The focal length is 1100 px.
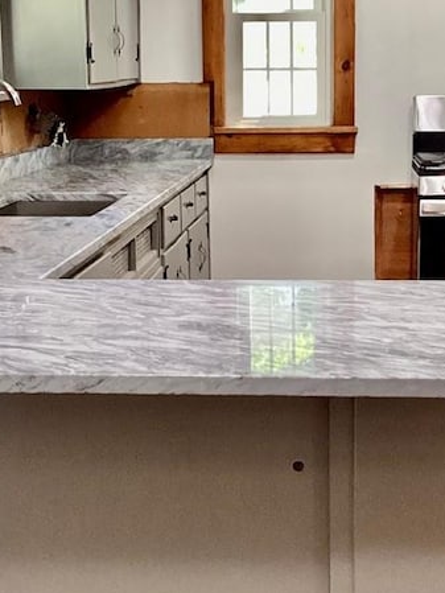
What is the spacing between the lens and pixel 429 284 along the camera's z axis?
7.61 feet

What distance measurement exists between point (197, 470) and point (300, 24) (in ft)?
12.7

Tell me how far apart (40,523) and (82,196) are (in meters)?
2.25

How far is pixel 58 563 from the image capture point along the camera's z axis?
2.00 metres

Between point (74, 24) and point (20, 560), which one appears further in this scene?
point (74, 24)

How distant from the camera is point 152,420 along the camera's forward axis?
193cm

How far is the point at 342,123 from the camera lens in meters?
5.38

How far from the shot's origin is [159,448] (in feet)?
6.37

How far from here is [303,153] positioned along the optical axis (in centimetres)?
542

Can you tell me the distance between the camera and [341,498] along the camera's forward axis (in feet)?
6.21

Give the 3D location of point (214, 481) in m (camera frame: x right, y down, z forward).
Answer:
(-0.01, 0.32, 1.94)

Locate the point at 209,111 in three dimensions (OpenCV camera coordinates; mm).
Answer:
(-65, -912, 5424)

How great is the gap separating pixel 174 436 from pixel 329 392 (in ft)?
1.22

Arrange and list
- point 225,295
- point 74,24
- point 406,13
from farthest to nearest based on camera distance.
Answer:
point 406,13 → point 74,24 → point 225,295

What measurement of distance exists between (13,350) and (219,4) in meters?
3.83

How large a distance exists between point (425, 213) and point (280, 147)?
93 centimetres

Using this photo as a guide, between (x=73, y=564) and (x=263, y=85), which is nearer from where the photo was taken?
(x=73, y=564)

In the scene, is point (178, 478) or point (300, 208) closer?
point (178, 478)

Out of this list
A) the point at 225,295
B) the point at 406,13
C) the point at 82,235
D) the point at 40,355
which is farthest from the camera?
the point at 406,13

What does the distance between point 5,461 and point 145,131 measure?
3.68 metres

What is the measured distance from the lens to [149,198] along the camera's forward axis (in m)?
3.98

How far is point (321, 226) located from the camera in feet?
18.0

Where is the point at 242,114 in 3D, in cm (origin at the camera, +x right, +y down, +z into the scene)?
(10, -91, 549)
